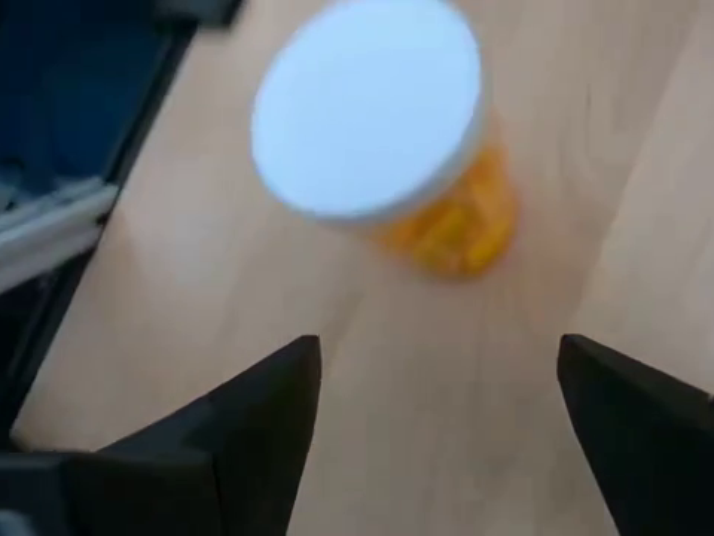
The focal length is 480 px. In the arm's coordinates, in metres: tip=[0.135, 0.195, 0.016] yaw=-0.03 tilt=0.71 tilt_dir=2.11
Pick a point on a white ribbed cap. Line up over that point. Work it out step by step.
White ribbed cap: at (368, 116)
Where the gripper would land: (468, 359)
Gap right in the picture ≈ 0.003 m
Gap up in the picture ≈ 0.036 m
Picture right, in the arm's axes = (cos(yaw), sin(yaw)) = (cos(-0.03), sin(-0.03)) = (1.000, -0.030)
Picture up, in the arm's axes = (-sin(yaw), cos(yaw)) = (0.030, 1.000)
Move = gap right × picture right + gap up × picture up = 0.003 × (1.000, -0.030) + 0.036 × (0.030, 1.000) = (0.004, 0.036) m
Goal = tip + move = (0.135, 0.195) + (0.004, 0.036) = (0.139, 0.231) m
Distance to move = √(0.004² + 0.036²) = 0.036 m
Lined up before moving (within 0.02 m)? 0.036 ≥ 0.02, so no
